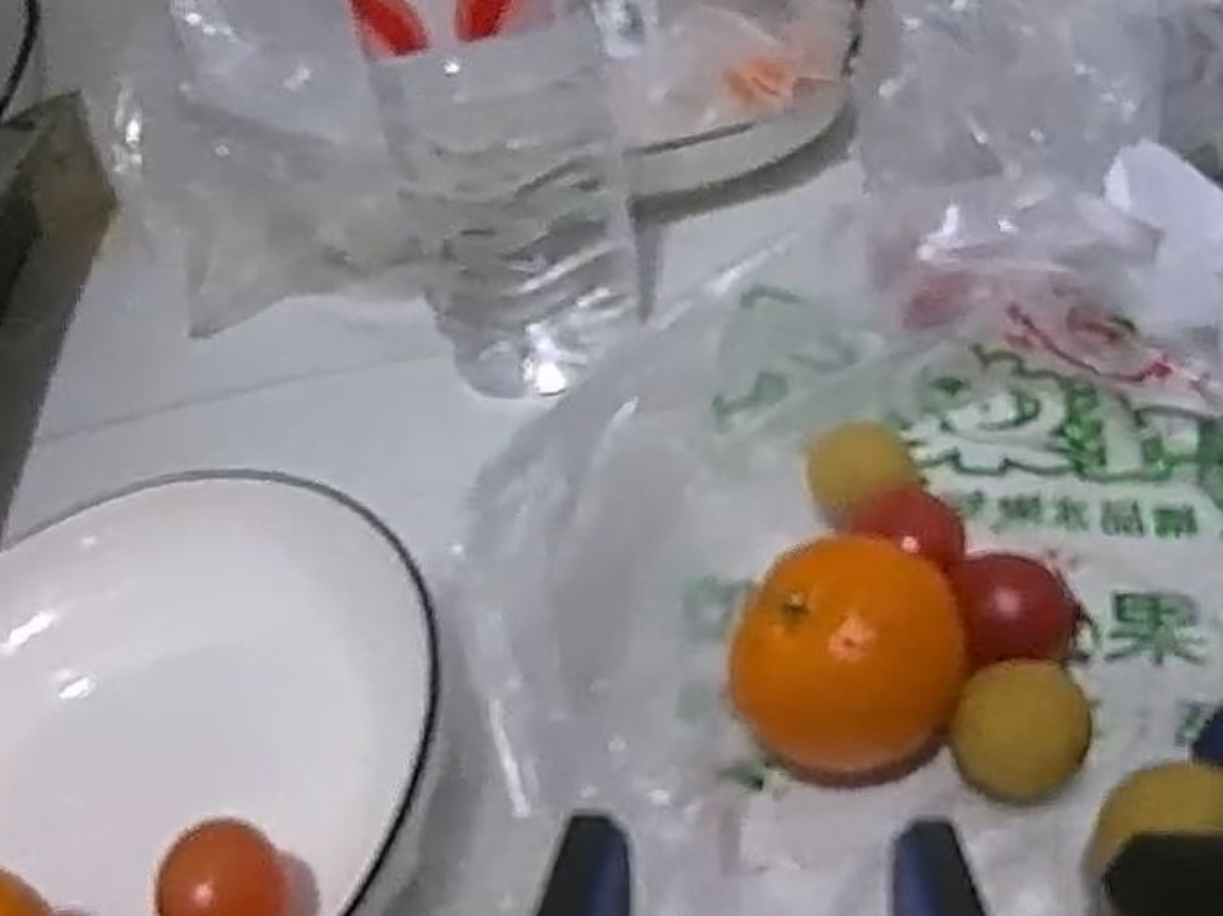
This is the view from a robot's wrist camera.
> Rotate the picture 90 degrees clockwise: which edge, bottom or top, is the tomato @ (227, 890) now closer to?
top
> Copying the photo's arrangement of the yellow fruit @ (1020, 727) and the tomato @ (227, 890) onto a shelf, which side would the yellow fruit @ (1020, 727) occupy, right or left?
right
